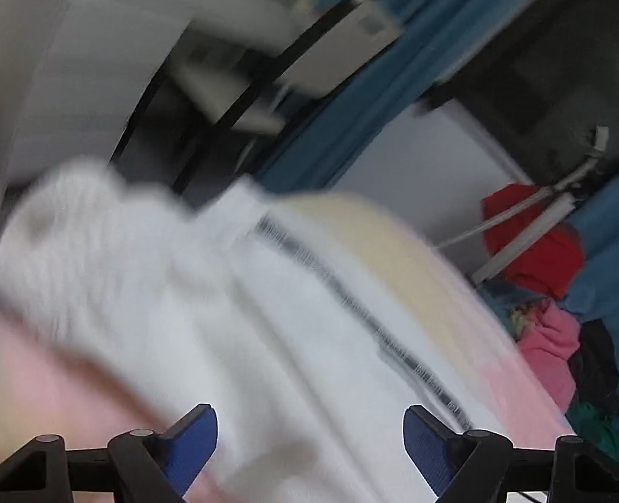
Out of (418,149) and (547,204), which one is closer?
(547,204)

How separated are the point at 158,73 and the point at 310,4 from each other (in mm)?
662

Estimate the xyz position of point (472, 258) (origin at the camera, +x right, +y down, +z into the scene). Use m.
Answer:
(0.688, 0.018, 1.739)

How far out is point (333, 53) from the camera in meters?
1.28

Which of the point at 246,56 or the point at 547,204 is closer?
the point at 547,204

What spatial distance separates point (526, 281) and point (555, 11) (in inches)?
52.08

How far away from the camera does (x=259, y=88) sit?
4.141 ft

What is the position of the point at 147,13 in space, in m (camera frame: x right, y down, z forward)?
(-0.399, -0.612, 0.914)

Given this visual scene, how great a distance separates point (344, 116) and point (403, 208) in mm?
500

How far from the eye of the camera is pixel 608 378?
1270 mm

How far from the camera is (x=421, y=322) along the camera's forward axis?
544 mm

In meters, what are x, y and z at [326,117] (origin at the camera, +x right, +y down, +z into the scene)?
(0.075, -0.618, 1.913)

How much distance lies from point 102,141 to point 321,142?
3.410 ft

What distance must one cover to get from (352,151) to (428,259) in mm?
1312

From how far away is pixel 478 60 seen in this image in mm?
1762

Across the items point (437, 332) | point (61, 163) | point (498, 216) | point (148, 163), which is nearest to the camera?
point (437, 332)

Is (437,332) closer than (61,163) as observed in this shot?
Yes

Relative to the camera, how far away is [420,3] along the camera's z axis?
170.4cm

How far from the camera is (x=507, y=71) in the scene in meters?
1.73

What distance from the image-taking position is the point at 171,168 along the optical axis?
173.3 cm

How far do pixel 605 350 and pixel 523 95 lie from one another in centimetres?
116.1

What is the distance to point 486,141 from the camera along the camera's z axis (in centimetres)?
174.1

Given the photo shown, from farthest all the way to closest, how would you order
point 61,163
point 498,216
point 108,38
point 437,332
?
point 498,216, point 61,163, point 108,38, point 437,332
